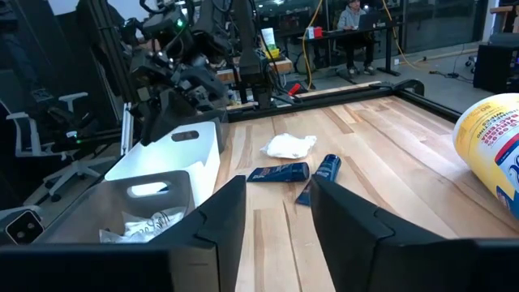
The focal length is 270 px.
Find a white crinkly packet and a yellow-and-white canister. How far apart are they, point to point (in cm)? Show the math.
White crinkly packet: at (289, 145), depth: about 51.0 cm
Yellow-and-white canister: at (491, 150), depth: about 28.2 cm
Offset across the image: about 19.1 cm
Depth offset = 51.0 - 28.2 = 22.8 cm
Straight-line distance = sqrt(offset across the image^2 + depth offset^2) = sqrt(19.1^2 + 22.8^2) = 29.7 cm
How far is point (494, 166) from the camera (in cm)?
27.4
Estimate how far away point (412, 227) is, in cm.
6.5
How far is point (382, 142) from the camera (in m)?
0.498
